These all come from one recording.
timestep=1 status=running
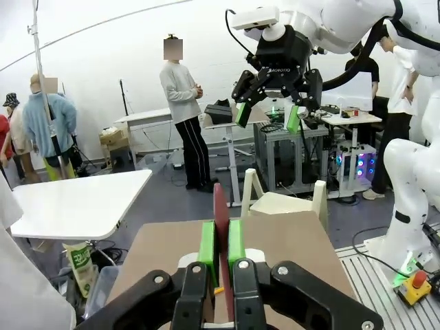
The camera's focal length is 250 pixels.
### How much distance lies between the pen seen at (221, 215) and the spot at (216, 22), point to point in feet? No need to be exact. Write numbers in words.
Thirteen feet.

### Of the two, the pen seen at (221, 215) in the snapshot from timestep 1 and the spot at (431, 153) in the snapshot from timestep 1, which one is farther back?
The spot at (431, 153) in the snapshot from timestep 1.

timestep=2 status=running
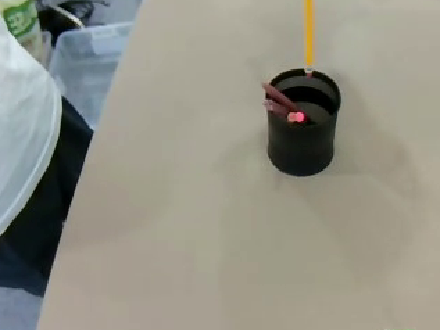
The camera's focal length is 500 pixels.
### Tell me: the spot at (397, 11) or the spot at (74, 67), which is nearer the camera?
The spot at (397, 11).

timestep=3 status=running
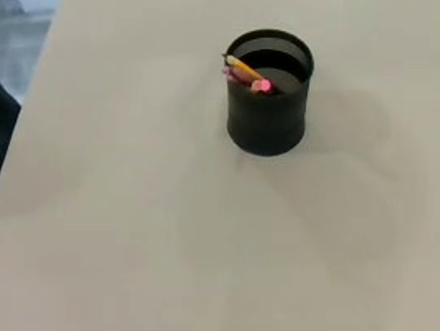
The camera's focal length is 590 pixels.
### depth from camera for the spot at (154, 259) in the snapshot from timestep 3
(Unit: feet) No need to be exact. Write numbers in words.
Two feet.

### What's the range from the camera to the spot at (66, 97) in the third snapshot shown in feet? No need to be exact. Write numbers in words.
Two feet.

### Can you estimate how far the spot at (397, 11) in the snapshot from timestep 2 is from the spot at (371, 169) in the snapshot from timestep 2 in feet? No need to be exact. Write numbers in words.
One foot.

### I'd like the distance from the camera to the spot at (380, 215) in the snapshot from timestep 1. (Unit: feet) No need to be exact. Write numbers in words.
Seven feet.

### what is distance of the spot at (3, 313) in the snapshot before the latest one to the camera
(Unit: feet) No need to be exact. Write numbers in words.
Five feet.

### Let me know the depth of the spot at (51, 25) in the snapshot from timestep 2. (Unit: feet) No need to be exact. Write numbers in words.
Seven feet.

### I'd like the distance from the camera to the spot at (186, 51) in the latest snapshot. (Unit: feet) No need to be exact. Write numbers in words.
Two feet.

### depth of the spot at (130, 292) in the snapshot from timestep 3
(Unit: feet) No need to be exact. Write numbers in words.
Two feet.

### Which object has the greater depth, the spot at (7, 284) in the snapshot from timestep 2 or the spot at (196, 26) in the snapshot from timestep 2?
The spot at (7, 284) in the snapshot from timestep 2.

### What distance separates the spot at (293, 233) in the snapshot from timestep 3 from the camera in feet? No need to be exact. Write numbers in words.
Two feet.

